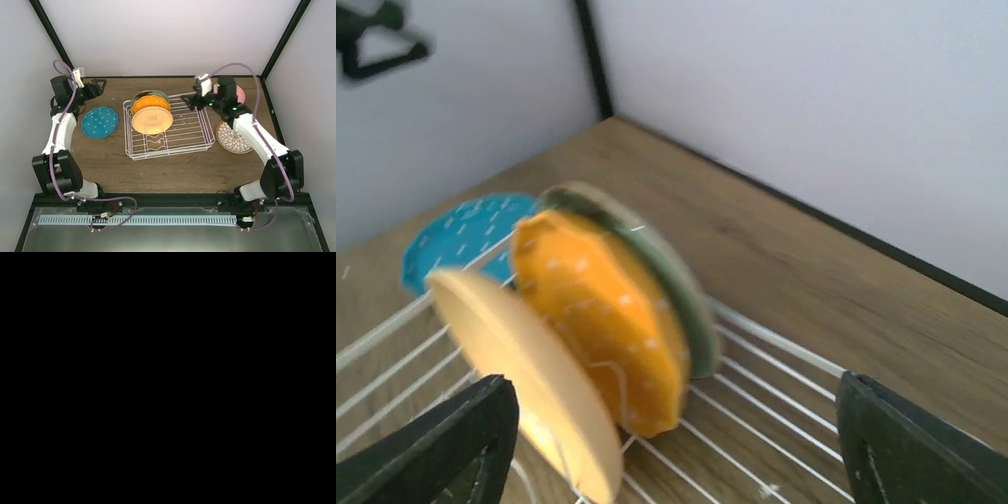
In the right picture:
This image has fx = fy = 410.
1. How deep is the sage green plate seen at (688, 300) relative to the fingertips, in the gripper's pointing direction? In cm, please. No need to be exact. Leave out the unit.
16
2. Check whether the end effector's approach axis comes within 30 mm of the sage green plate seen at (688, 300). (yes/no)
no
